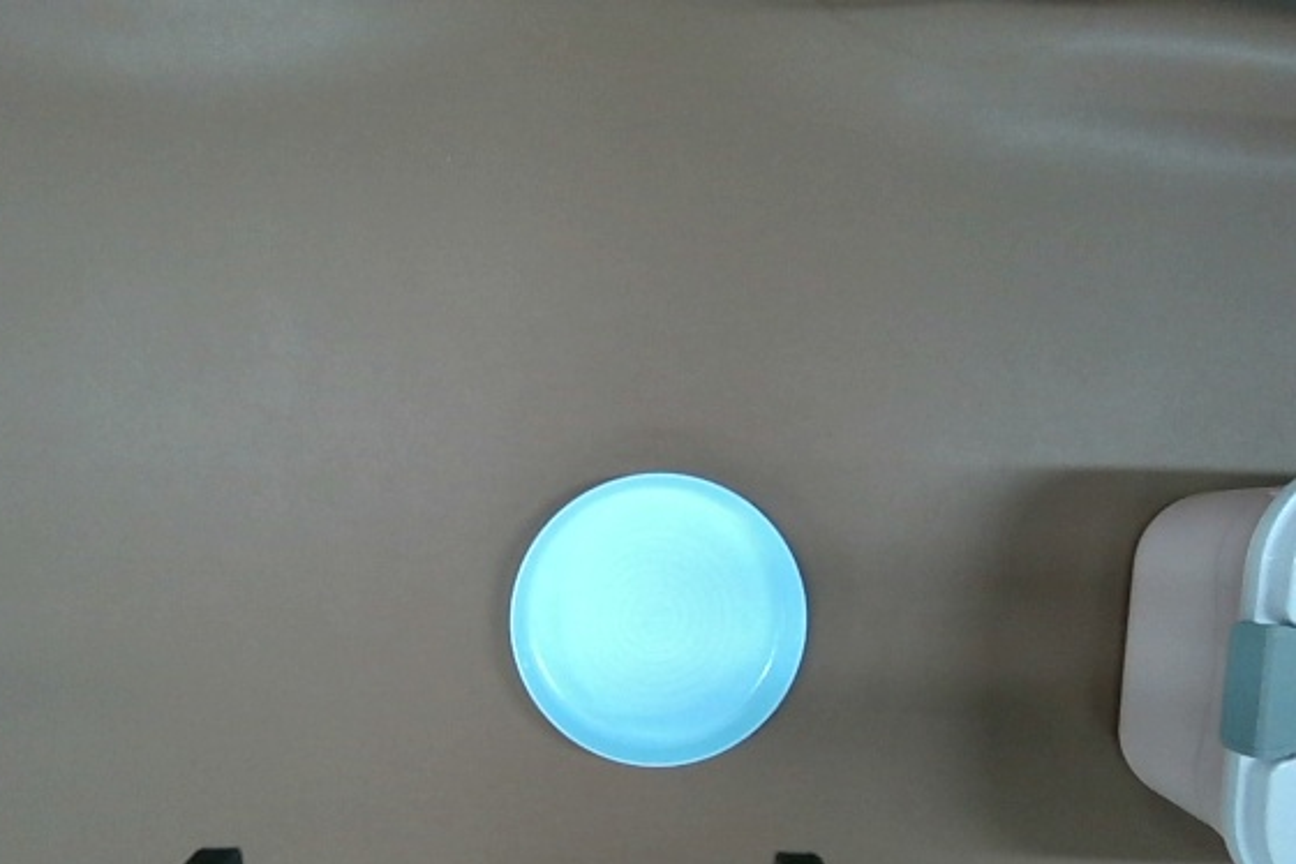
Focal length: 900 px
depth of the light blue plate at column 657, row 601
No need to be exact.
58 cm
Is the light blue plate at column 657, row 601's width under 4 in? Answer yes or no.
No
